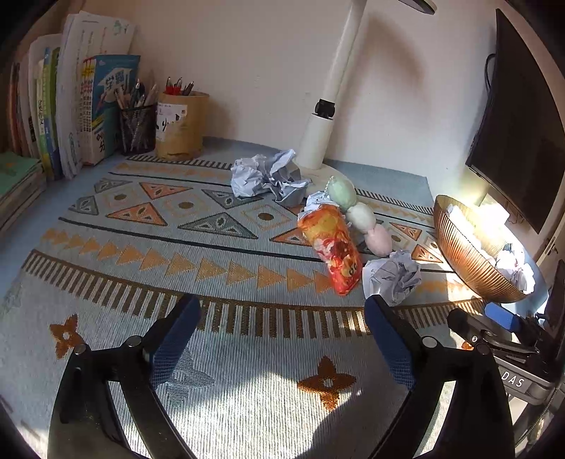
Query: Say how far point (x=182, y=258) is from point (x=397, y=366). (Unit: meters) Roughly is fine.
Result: 0.18 m
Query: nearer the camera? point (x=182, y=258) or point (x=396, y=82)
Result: Point (x=182, y=258)
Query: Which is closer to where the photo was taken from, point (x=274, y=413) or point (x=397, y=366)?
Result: Point (x=397, y=366)
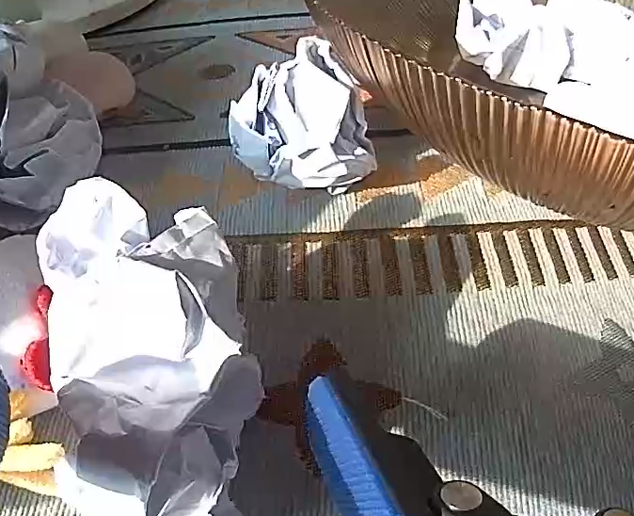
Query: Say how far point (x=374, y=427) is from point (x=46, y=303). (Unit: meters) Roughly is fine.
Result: 0.09 m
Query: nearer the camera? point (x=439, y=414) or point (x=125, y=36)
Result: Point (x=439, y=414)
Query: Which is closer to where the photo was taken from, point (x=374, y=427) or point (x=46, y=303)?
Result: Point (x=374, y=427)
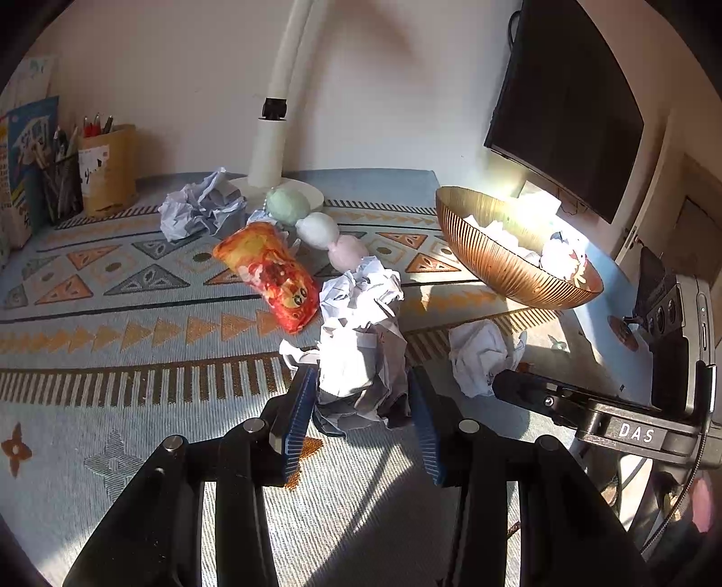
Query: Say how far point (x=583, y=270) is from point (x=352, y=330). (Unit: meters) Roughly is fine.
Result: 0.38 m
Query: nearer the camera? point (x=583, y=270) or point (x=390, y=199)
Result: Point (x=583, y=270)
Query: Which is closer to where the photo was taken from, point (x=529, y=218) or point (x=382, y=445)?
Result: Point (x=382, y=445)
